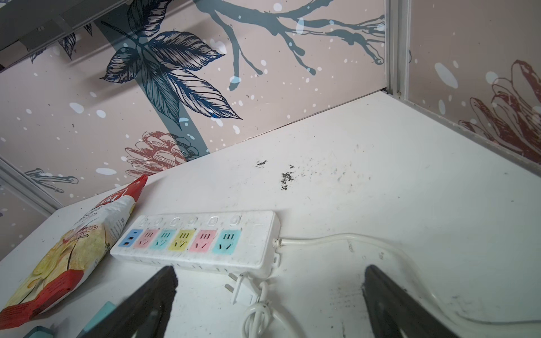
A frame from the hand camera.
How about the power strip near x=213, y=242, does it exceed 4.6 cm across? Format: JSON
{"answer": true}
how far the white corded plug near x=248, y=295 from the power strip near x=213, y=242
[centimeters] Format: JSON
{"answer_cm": 8.9}
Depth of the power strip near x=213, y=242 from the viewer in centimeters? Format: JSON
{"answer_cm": 26.5}
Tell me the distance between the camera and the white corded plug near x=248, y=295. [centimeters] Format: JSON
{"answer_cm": 20.3}
